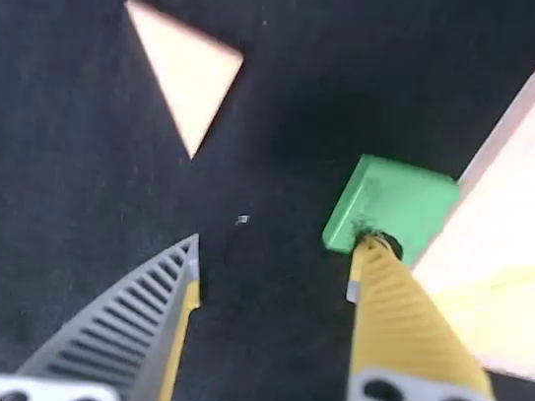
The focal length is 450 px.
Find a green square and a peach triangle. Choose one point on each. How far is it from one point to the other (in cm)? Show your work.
Green square: pixel (395, 203), depth ~ 14.3 cm
Peach triangle: pixel (187, 67), depth ~ 12.6 cm
Difference across the image ~ 7.6 cm
Depth difference = 14.3 - 12.6 = 1.7 cm
Distance = sqrt(difference across the image**2 + depth difference**2) = sqrt(7.6**2 + 1.7**2) = 7.8 cm
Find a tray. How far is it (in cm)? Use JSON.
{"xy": [514, 226], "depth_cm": 15.4}
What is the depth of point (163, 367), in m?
0.09
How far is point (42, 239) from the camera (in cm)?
16.1
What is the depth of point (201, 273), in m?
0.17
